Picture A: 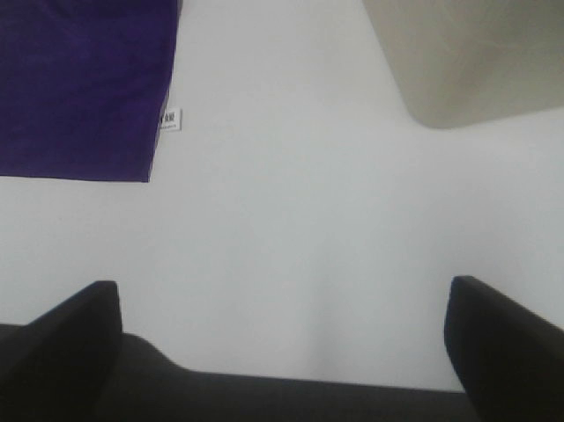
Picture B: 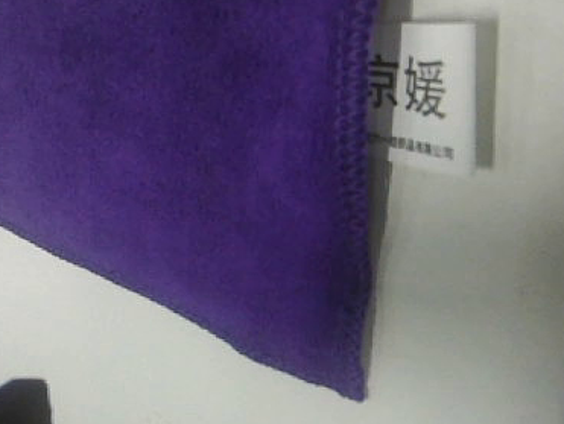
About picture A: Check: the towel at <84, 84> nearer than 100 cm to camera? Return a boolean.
True
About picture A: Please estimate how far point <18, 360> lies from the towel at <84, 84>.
They're about 38.4 cm apart.
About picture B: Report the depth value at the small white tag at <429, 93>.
Approximately 12.2 cm.
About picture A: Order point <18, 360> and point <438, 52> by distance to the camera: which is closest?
Point <18, 360>.
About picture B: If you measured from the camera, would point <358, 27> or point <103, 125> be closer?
Point <358, 27> is nearer the lens.
